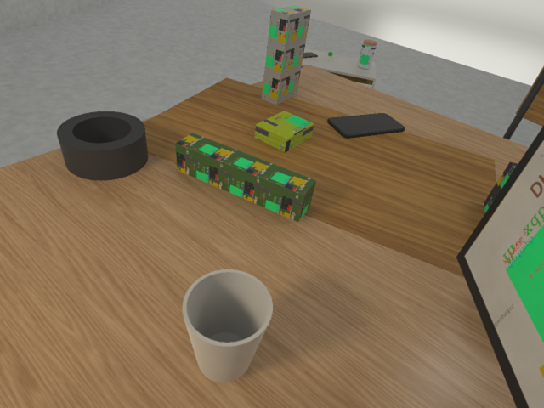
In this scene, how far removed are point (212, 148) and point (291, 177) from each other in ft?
0.40

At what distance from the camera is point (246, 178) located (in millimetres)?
477

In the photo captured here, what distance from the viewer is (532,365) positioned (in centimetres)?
21.1

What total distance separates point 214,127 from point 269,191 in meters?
0.24

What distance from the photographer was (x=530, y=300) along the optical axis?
0.724 ft

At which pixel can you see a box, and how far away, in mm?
(284, 131), 610 mm

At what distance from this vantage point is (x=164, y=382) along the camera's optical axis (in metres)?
0.30

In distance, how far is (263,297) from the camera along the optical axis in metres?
0.29

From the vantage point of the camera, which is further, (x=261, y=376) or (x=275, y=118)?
(x=275, y=118)

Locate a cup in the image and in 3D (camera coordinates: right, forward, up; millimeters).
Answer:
(226, 320), at (-42, 330, -107)

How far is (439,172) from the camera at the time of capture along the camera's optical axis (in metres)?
0.62

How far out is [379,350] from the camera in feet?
1.14

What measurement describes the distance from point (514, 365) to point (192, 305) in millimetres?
226

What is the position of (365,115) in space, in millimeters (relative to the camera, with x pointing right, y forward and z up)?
(195, 750, 186)

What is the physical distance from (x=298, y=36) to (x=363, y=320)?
1.845 feet

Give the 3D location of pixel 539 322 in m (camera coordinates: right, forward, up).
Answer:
(0.158, 0.211, -0.070)

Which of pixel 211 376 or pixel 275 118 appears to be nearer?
pixel 211 376

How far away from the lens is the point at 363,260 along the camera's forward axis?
43.9 cm

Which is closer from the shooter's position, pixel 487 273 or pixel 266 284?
pixel 487 273
